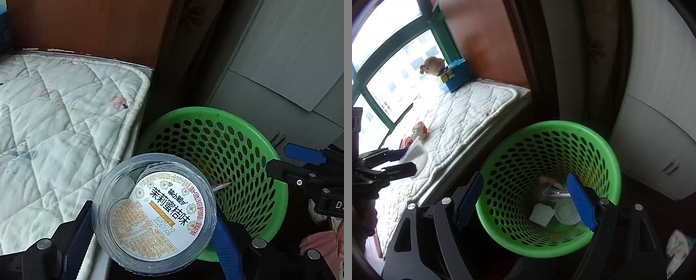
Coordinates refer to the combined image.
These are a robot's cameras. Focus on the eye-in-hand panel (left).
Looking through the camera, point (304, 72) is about 515 mm away.
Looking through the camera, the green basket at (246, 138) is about 390 mm away.
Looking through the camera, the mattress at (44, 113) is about 224 mm away.
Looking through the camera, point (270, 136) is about 780 mm away.
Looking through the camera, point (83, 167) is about 199 mm away.
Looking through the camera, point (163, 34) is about 287 mm away.
